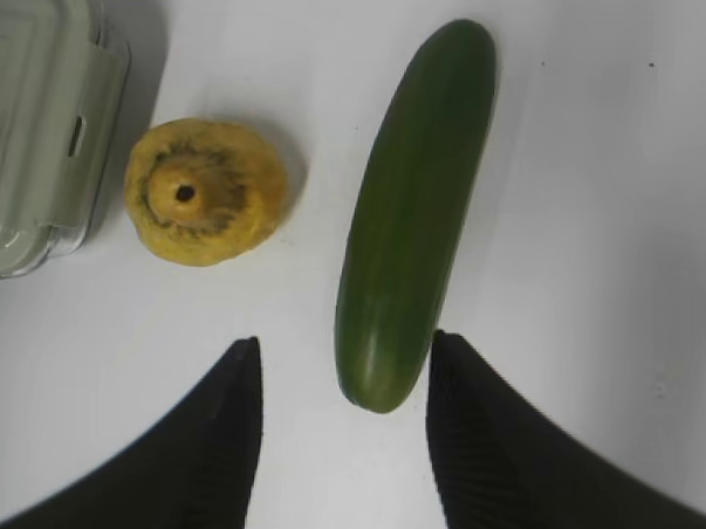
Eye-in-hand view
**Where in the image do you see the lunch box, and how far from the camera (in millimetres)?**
31,128, 259 millimetres

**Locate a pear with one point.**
204,191

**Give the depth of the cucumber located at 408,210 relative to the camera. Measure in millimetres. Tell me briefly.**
Approximately 246 millimetres.

